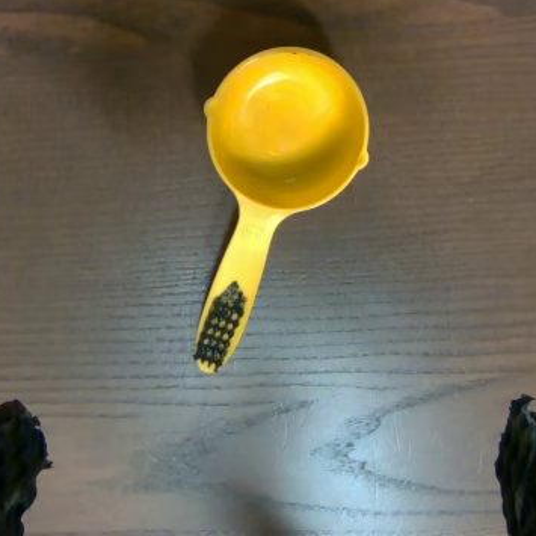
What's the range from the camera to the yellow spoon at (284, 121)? about 8.6 inches
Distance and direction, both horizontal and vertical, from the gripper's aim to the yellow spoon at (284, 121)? right: 0.2 inches / up: 1.3 inches
